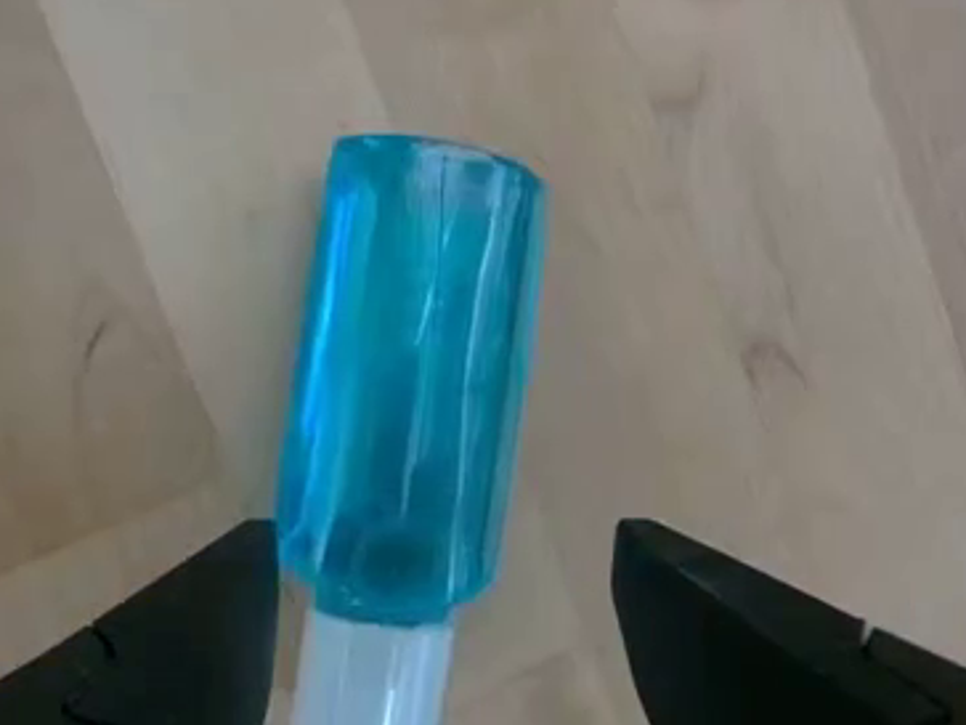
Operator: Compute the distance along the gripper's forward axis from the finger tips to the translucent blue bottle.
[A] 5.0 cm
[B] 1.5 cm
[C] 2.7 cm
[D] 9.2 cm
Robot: B
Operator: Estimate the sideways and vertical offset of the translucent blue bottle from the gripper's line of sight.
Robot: left by 0.4 cm; up by 1.1 cm
